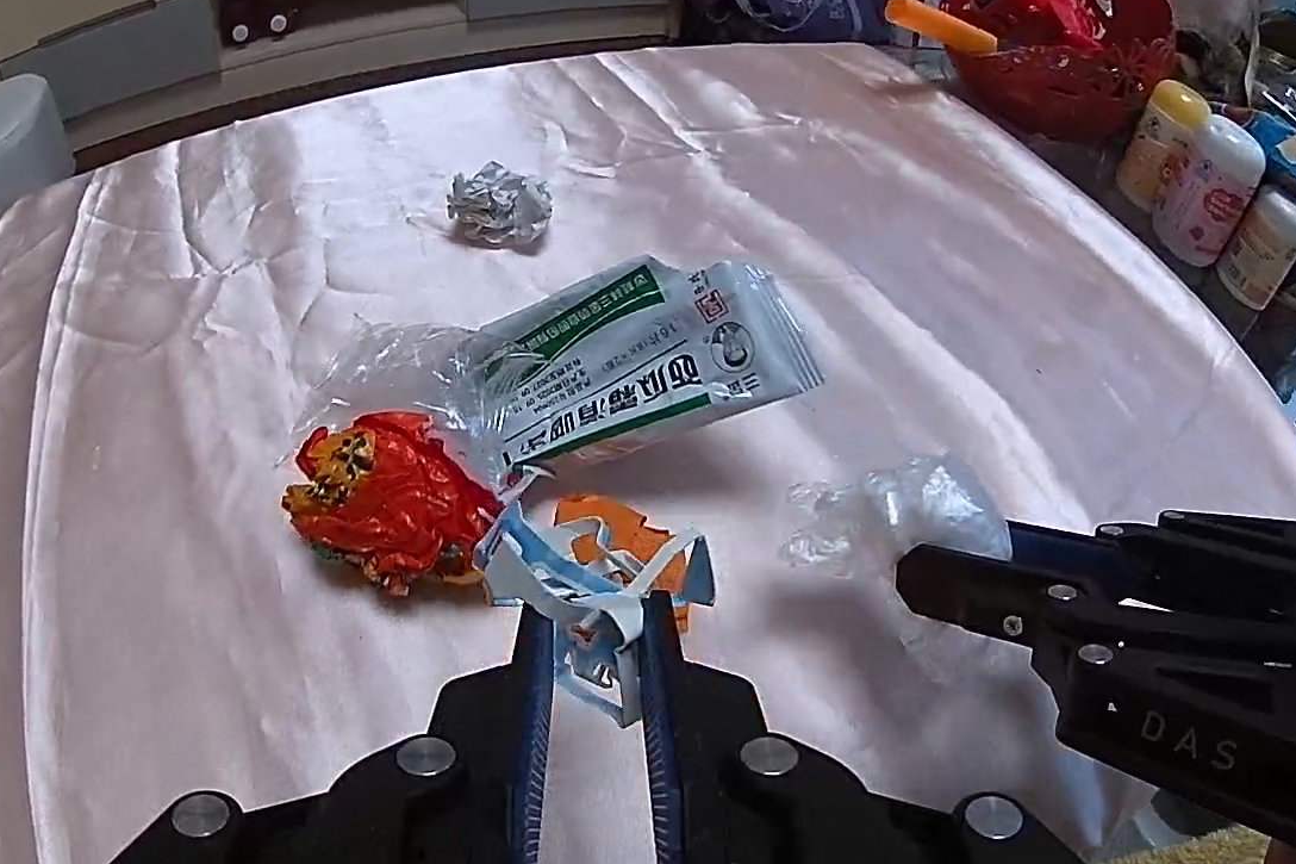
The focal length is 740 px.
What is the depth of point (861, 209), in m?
0.36
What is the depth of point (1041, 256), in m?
0.36
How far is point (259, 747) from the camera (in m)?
0.18
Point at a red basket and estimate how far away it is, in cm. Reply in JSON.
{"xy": [1059, 58], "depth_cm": 39.3}
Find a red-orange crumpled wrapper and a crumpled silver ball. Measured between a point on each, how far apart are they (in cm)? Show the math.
Red-orange crumpled wrapper: pixel (391, 505), depth ≈ 19.5 cm
Crumpled silver ball: pixel (498, 207), depth ≈ 31.9 cm
Offset across the image ≈ 12.2 cm
Depth offset = 31.9 - 19.5 = 12.4 cm
Distance = sqrt(offset across the image^2 + depth offset^2) = sqrt(12.2^2 + 12.4^2) = 17.4 cm
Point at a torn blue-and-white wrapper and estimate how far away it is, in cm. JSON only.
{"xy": [587, 589], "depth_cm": 13.0}
